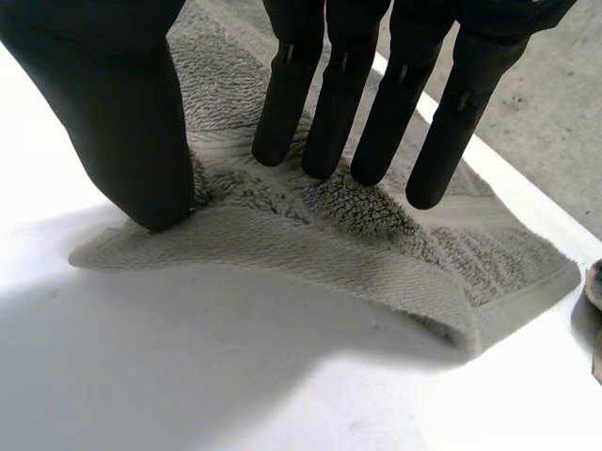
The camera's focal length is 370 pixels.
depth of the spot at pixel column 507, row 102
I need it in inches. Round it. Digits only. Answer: 23
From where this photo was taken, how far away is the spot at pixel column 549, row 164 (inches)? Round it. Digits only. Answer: 22
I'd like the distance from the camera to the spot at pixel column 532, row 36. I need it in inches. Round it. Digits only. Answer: 21
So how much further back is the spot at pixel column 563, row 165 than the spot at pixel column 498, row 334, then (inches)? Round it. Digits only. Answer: 13
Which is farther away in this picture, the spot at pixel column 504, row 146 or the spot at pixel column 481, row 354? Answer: spot at pixel column 504, row 146
